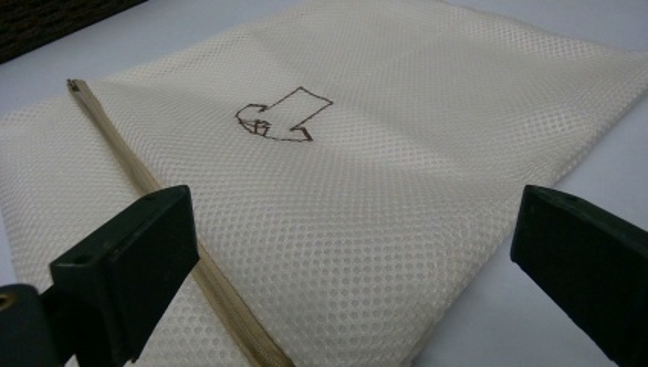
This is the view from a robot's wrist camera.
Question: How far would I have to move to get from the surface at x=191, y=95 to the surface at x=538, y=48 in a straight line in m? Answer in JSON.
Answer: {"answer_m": 0.272}

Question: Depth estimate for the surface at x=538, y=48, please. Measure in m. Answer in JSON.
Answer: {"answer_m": 0.259}

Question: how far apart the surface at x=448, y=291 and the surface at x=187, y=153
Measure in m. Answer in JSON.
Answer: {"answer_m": 0.151}

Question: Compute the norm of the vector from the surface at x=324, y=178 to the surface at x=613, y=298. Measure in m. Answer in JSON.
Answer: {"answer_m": 0.127}

